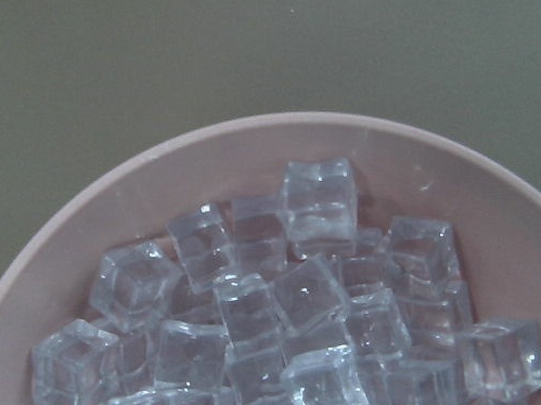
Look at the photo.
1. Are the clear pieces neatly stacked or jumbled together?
Jumbled together in a pile
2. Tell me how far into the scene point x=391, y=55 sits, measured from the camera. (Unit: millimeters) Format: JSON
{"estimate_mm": 254}
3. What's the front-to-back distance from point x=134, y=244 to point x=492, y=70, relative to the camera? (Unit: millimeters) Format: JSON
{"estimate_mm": 88}
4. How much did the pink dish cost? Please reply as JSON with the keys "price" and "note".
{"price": null, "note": "The photo doesn't show what the dish cost, so I can't tell."}
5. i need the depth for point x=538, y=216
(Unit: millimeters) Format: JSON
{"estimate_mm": 149}
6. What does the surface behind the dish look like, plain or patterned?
It looks plain and greyish, with no obvious pattern.
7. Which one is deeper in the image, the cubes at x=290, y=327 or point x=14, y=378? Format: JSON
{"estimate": "cubes at x=290, y=327"}
